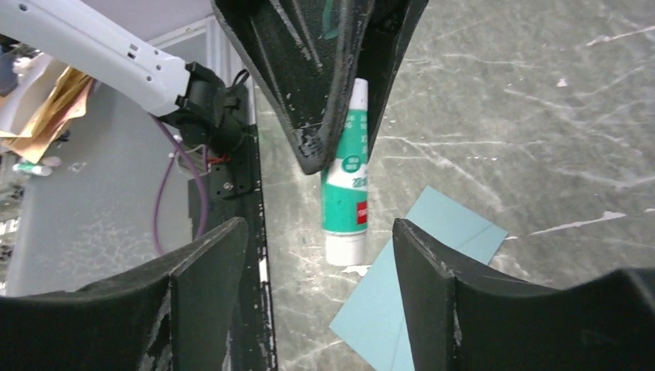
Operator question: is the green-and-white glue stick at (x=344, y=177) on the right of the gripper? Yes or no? Yes
